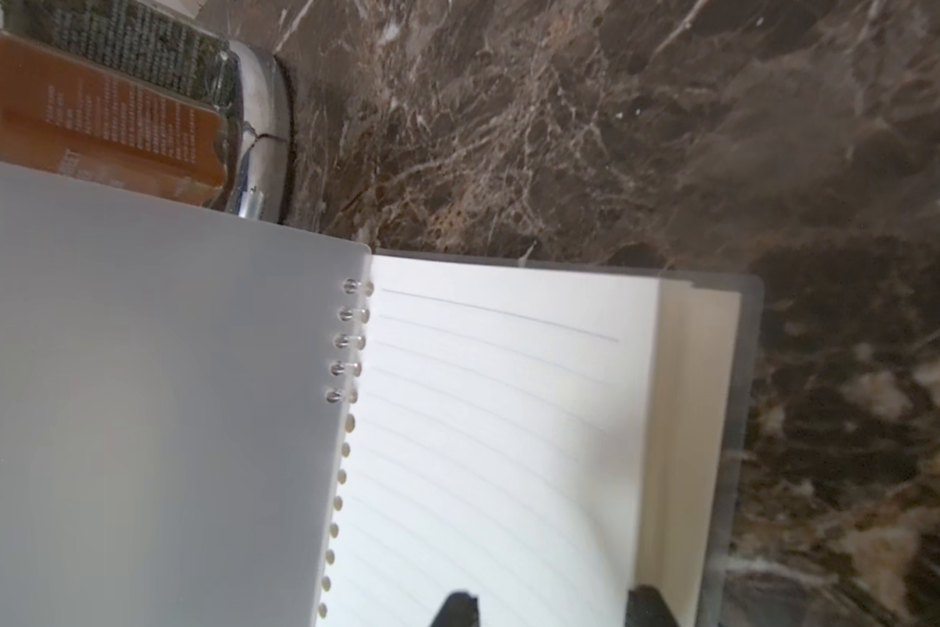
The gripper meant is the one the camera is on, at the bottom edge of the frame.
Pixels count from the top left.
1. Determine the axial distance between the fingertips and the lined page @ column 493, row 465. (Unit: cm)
Around 5cm
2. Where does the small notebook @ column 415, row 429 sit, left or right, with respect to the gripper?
Left
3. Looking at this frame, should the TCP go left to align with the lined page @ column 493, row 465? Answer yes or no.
Yes
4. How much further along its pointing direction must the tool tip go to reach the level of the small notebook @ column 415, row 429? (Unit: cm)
Around 8cm
